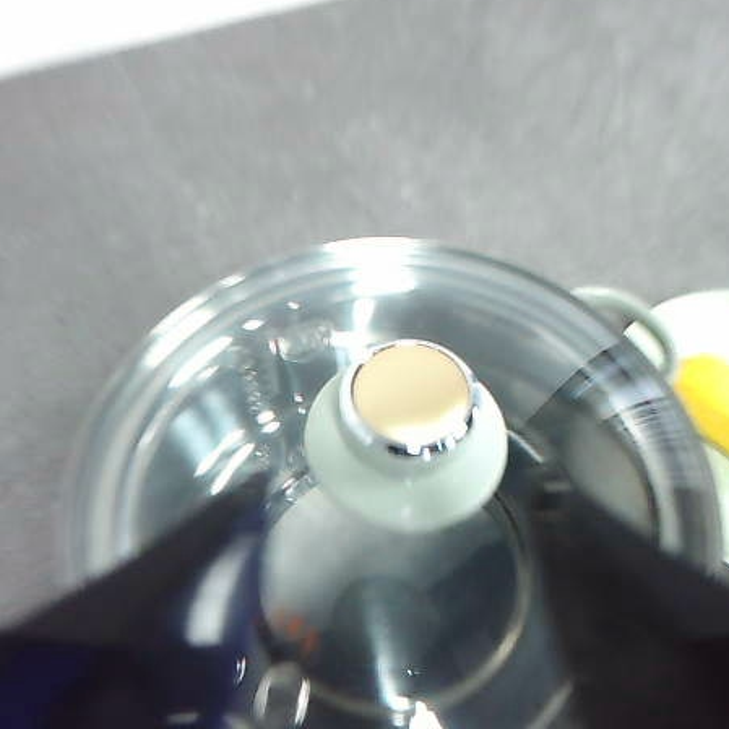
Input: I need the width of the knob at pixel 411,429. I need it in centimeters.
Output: 6 cm
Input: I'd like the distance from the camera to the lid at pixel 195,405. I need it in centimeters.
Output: 32 cm
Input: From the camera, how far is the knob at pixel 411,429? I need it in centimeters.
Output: 23 cm
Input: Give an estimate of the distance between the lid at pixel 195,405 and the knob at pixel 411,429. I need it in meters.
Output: 0.13 m
